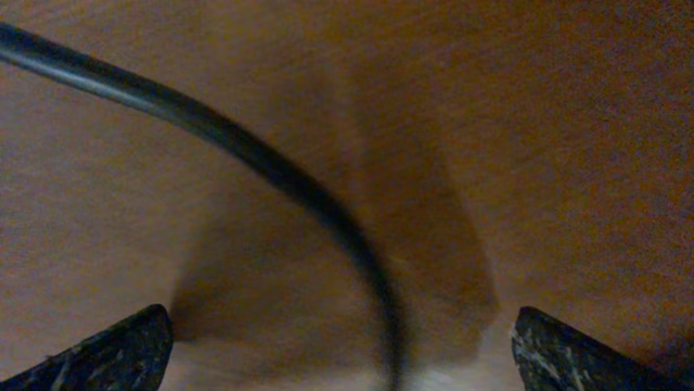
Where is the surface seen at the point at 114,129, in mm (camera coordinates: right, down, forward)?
(-67, -19, 103)

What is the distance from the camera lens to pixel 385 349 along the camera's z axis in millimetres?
105

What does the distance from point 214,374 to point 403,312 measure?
5.8 centimetres

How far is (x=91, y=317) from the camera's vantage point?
10.0 cm

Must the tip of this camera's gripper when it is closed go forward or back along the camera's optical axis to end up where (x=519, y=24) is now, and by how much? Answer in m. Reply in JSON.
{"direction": "forward", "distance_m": 0.018}

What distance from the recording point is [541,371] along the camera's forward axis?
0.082 m

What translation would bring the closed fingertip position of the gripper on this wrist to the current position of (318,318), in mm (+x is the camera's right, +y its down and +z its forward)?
(-7, 2, 9)

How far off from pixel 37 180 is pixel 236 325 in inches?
2.80

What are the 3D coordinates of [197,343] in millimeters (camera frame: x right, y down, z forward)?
(-42, 43, 101)

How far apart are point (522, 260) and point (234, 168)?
92 millimetres

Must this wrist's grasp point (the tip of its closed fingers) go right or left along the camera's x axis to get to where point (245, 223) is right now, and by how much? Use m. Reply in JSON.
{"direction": "left", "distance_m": 0.029}

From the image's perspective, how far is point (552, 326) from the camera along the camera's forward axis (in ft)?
0.258

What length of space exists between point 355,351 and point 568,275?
71 millimetres

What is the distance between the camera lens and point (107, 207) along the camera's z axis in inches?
3.99

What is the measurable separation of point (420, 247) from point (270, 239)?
45 millimetres

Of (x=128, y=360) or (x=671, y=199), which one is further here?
(x=671, y=199)

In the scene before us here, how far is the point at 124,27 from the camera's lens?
104mm

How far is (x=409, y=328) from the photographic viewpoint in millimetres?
106

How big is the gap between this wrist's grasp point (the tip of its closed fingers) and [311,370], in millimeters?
21

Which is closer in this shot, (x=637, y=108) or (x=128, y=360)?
(x=128, y=360)

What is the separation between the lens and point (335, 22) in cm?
10.9

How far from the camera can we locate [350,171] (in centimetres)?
10.7

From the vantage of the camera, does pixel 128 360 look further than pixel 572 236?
No

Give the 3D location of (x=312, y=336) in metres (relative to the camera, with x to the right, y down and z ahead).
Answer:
(-0.009, 0.042, 0.104)

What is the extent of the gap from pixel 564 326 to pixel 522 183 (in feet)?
0.153
